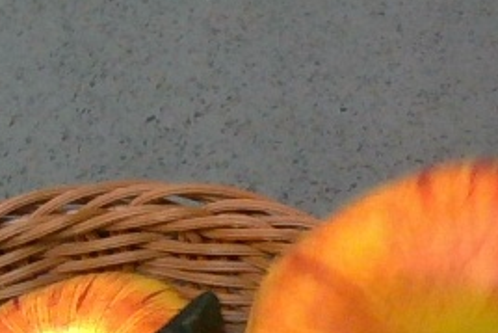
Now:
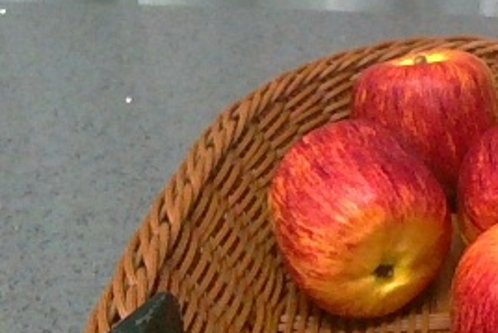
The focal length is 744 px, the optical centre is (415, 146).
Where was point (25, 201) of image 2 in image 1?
out of view
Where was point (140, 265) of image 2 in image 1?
out of view
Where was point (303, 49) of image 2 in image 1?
[75, 32]
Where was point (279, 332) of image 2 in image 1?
out of view
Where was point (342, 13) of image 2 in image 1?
out of view
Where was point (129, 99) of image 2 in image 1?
out of view
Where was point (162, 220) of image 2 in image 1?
out of view
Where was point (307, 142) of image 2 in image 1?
out of view
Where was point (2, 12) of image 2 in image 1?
out of view
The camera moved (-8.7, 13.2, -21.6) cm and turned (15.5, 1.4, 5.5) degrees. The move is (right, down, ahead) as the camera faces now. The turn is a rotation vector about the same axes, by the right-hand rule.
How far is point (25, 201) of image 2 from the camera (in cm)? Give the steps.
In image 1: out of view, so can't triangulate
Depth by eye ≈ 38.4 cm
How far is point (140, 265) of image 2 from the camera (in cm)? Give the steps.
In image 1: out of view, so can't triangulate
Depth by eye ≈ 24.5 cm
